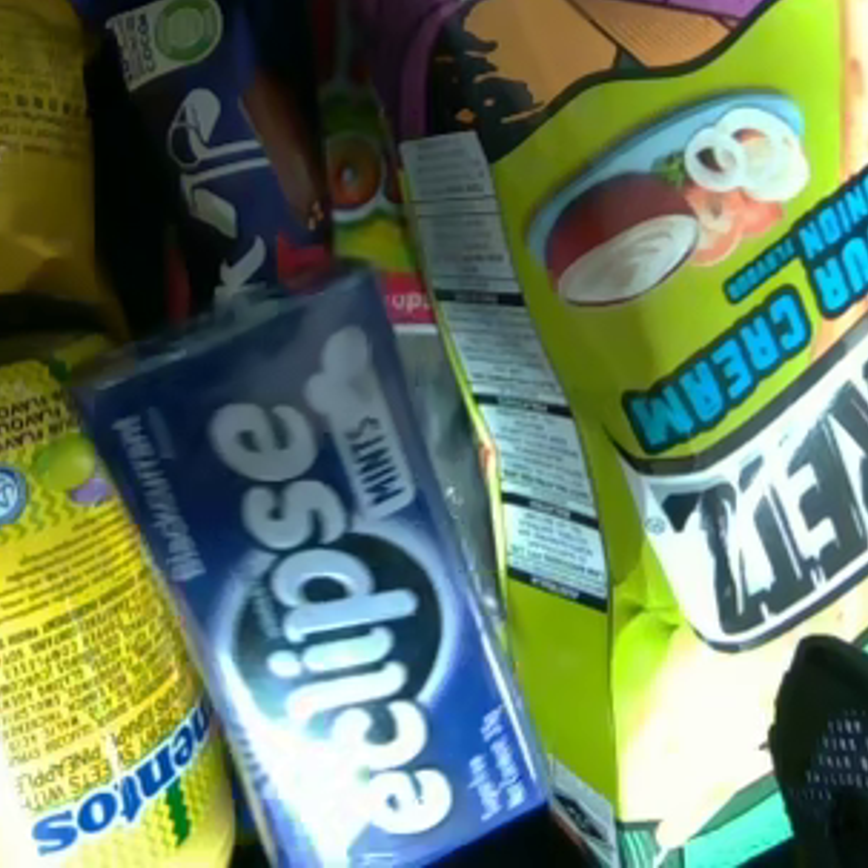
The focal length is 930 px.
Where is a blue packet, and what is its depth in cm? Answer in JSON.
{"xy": [250, 411], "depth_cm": 10.7}
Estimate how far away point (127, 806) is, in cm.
12.2
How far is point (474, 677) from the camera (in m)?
0.115
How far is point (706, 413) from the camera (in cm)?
11.4
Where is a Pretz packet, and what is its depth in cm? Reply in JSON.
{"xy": [640, 7], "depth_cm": 11.0}
